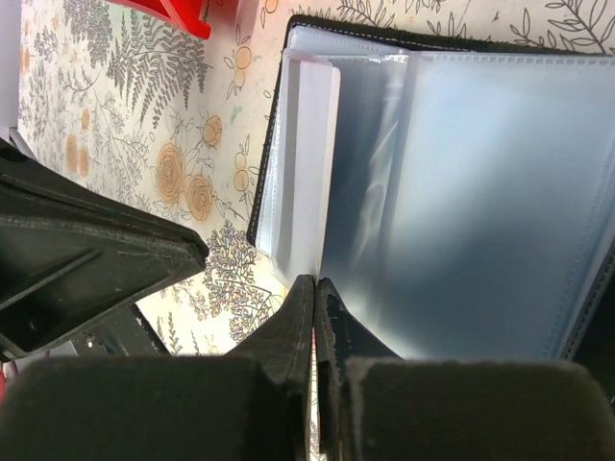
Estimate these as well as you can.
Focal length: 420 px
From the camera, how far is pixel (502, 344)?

Its depth is about 11 cm.

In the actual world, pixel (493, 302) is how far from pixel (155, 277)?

Approximately 11 cm.

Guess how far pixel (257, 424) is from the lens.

Somewhere near 4 cm.

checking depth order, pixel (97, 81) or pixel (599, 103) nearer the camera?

The closer one is pixel (599, 103).

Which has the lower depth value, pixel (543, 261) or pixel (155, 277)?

Pixel (543, 261), it seems.

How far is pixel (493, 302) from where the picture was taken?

Depth: 11 cm.

